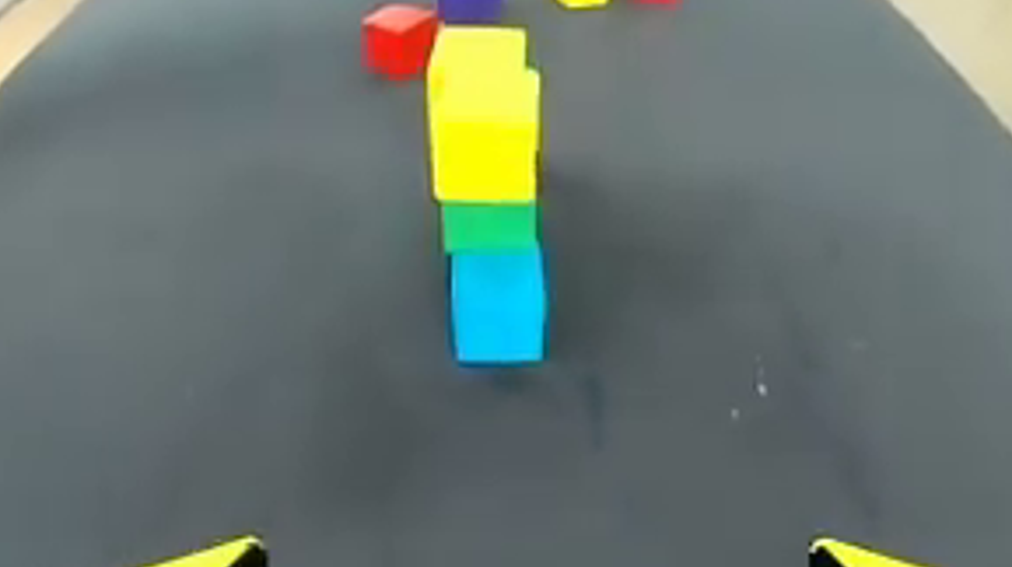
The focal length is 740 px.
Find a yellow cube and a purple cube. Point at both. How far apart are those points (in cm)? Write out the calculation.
Yellow cube: at (484, 110), depth ≈ 20.4 cm
Purple cube: at (467, 1), depth ≈ 42.1 cm
Difference in the image plane ≈ 13.0 cm
Depth difference = 42.1 - 20.4 = 21.7 cm
Distance = √(difference in the image plane² + depth difference²) = √(13.0² + 21.7²) = 25.3 cm
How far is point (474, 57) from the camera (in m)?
0.225
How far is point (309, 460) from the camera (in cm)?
21.9
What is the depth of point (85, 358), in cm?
23.8
